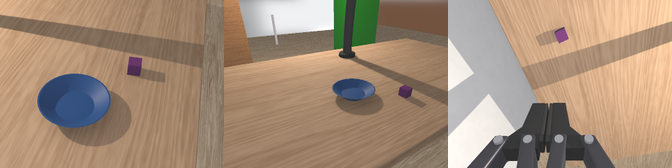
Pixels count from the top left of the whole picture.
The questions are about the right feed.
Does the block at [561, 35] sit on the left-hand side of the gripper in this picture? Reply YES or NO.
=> NO
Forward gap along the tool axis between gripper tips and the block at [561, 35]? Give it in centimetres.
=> 28.0
